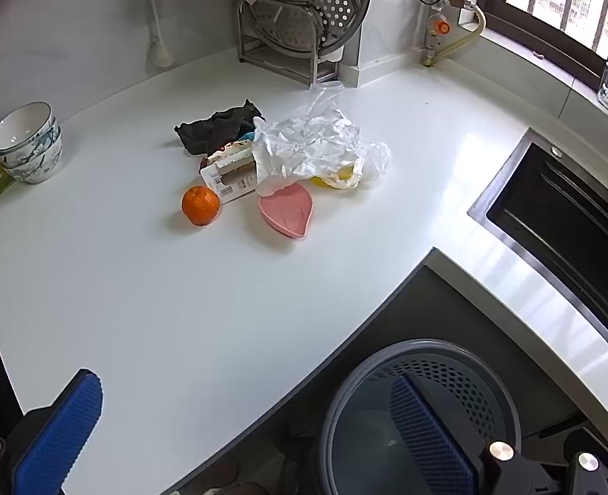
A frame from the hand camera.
point 158,353 depth estimate	32 cm
point 1,124 depth from viewpoint	41 cm
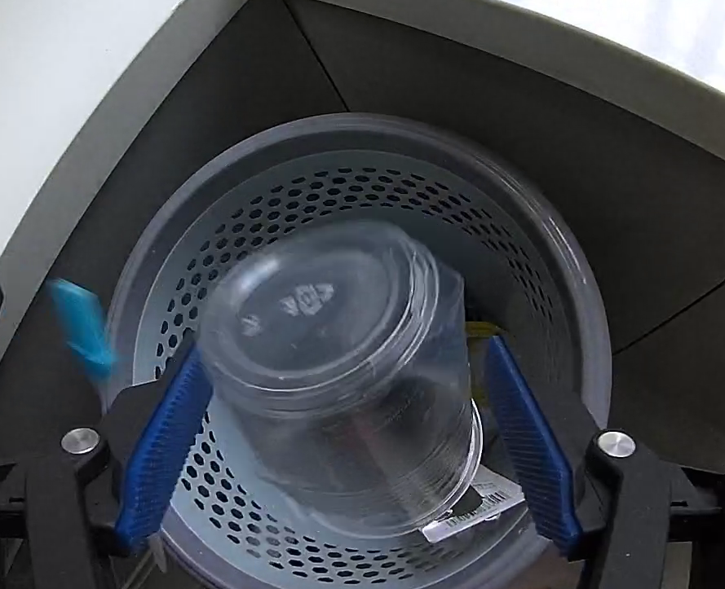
point 644,362 depth estimate	59 cm
point 262,142 depth from viewpoint	26 cm
